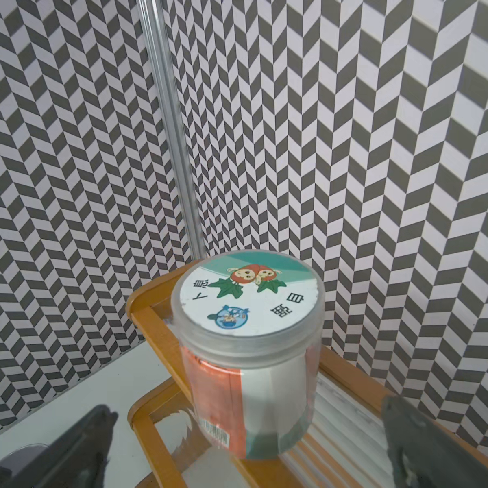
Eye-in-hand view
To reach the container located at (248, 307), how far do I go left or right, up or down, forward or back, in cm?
right 0.7, up 0.5 and forward 4.9
